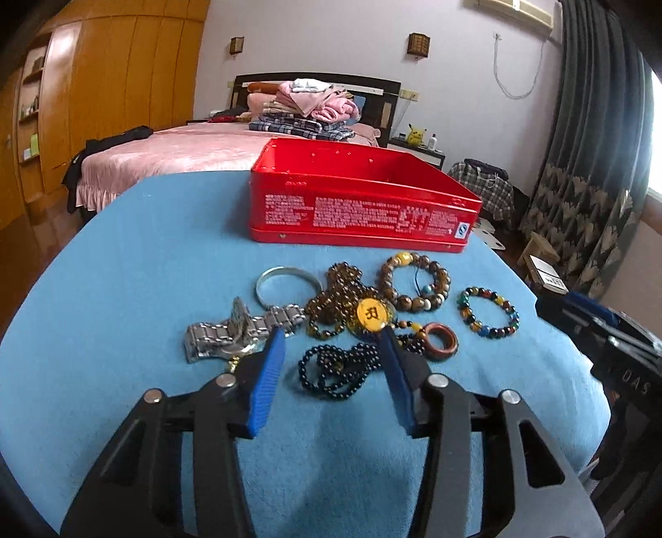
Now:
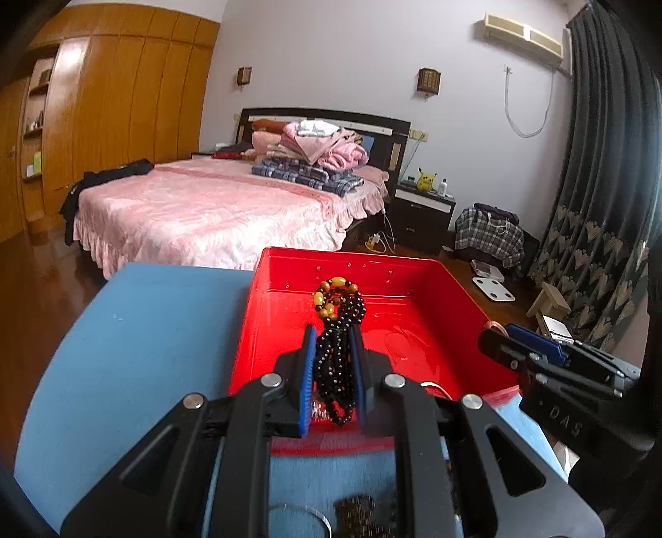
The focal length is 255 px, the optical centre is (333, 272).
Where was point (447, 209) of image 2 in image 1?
[437, 162]
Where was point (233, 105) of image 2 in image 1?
[226, 74]
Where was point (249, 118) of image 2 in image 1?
[243, 84]
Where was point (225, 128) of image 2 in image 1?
[219, 96]
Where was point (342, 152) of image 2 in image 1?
[334, 105]
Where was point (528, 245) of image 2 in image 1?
[518, 200]
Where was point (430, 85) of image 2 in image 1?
[420, 49]
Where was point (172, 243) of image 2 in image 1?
[184, 171]
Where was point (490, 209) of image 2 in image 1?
[479, 164]
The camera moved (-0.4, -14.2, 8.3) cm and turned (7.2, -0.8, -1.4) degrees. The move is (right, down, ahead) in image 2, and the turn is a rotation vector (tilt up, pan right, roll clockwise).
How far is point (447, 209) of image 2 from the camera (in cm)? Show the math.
Match in image 1: (437, 162)
Lens distortion: too large to triangulate
Depth by eye ~ 177.9 cm
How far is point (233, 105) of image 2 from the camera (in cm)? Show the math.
Match in image 1: (226, 74)
Lens distortion: too large to triangulate
Depth by eye ~ 253.4 cm
